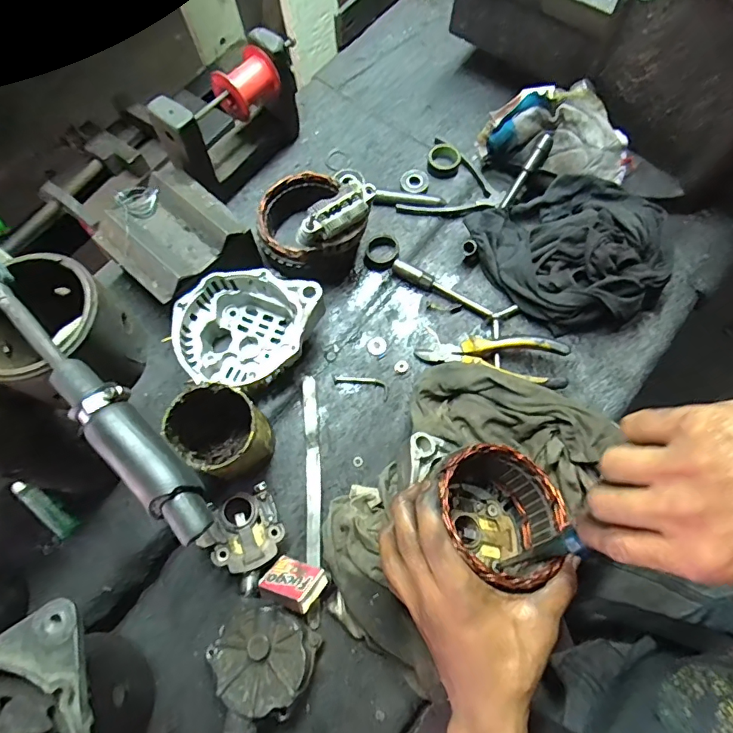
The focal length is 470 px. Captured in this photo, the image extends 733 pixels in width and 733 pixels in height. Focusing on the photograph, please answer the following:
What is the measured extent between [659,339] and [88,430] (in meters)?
0.549

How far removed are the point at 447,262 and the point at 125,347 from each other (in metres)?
0.377

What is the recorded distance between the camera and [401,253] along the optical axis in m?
0.570

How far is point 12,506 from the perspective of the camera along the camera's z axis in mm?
472

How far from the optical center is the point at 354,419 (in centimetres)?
50.9

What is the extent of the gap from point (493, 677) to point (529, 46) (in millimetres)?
666

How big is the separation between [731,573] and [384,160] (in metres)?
0.565

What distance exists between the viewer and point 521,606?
33.9cm

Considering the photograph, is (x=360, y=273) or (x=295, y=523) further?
(x=360, y=273)

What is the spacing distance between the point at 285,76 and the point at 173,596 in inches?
22.49

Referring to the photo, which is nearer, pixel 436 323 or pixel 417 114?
pixel 436 323

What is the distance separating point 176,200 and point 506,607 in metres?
0.482

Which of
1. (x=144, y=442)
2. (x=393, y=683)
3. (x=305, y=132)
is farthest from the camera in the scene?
(x=305, y=132)

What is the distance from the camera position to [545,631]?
1.091 ft

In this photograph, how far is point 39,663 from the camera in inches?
11.62

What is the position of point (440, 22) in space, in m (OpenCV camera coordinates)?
(0.112, -0.521, 0.715)

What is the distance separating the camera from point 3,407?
32.3cm

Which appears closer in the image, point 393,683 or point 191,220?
point 393,683

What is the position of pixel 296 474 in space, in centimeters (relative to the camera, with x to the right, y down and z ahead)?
(-7.3, 11.3, 49.2)

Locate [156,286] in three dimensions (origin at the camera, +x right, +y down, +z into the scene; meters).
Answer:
(-0.211, -0.081, 0.475)

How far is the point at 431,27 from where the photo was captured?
0.715m

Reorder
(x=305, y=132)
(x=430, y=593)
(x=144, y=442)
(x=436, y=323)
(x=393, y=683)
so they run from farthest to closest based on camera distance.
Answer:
(x=305, y=132)
(x=436, y=323)
(x=393, y=683)
(x=430, y=593)
(x=144, y=442)

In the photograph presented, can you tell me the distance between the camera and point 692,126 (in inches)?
19.68
